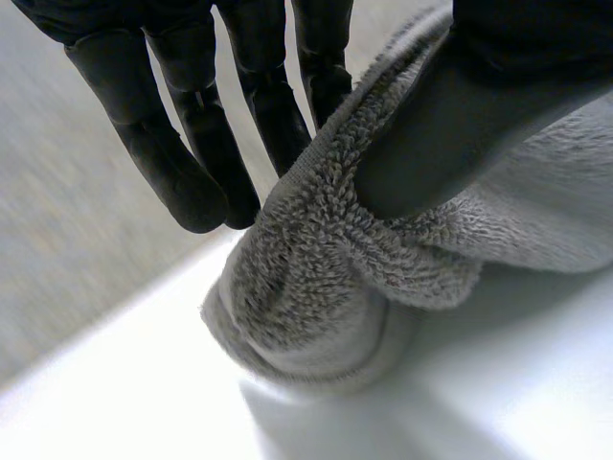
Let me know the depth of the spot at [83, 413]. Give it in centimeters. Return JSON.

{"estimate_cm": 39.9}

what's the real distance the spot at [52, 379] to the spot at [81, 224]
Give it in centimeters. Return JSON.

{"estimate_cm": 21.9}

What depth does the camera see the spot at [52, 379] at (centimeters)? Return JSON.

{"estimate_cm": 49.6}

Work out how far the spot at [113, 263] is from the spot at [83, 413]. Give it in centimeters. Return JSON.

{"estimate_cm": 25.2}

